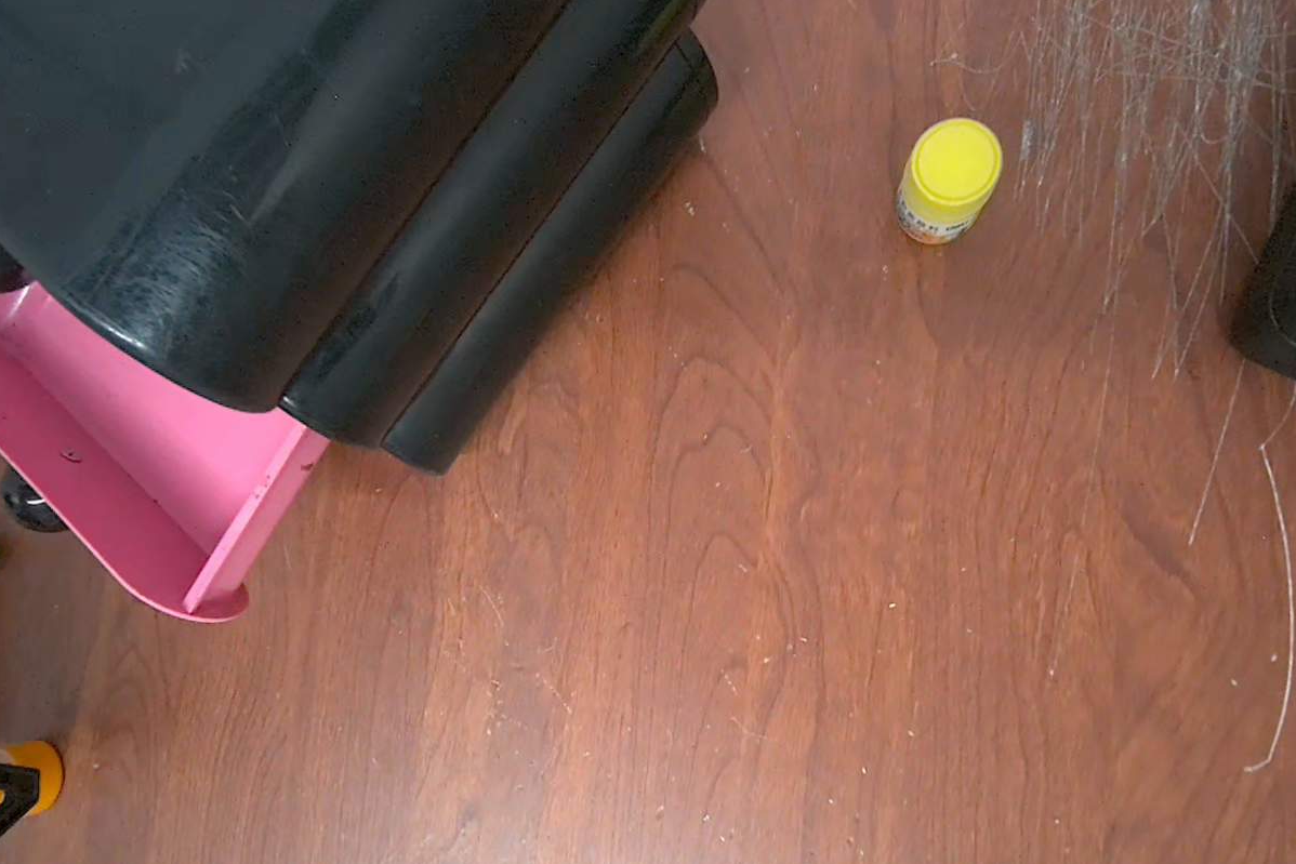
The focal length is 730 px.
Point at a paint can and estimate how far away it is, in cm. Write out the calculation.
Pixel: (956, 157)
Endpoints: (907, 161), (986, 200)
Size in pixels = √((986 − 907)² + (200 − 161)²) = 88 px
Actual size ≈ 3.2 cm
Distance = focal length × actual size / size in pixels = 730 × 3.2 / 88 = 26.5 cm
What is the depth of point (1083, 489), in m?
0.29
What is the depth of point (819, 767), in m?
0.30
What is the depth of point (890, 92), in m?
0.32
